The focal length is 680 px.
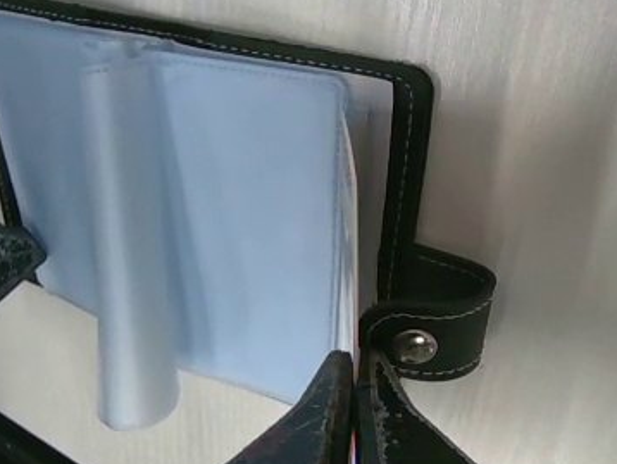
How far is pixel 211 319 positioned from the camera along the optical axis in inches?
7.87

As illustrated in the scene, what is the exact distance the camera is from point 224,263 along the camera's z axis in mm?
189

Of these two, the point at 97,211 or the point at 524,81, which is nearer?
the point at 524,81

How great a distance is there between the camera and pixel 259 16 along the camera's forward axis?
0.167 m

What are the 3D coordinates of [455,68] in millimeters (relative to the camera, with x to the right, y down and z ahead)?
(31, -34, 142)

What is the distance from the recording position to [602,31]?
123mm

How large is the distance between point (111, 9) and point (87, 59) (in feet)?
0.050

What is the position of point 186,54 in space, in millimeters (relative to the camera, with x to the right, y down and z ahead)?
(-29, -43, 172)

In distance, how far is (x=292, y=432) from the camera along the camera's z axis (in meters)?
0.096

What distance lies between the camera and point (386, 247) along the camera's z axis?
0.162 metres

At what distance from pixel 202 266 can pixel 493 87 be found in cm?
9.6

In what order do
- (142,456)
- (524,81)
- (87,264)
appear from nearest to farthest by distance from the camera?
(524,81) → (87,264) → (142,456)

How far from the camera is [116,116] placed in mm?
176

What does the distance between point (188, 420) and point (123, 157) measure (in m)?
0.107

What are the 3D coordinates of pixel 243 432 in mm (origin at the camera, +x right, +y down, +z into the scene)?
(-22, 68, 228)

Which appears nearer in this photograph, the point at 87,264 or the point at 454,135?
the point at 454,135

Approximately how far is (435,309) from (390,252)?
0.070ft

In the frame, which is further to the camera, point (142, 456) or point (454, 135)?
point (142, 456)

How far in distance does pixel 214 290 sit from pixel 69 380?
12.0 centimetres

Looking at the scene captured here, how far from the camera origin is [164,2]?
0.600 ft

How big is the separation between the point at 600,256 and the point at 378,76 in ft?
0.203

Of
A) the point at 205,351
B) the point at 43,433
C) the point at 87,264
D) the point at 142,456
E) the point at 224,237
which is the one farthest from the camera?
the point at 43,433

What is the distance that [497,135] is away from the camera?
0.141m
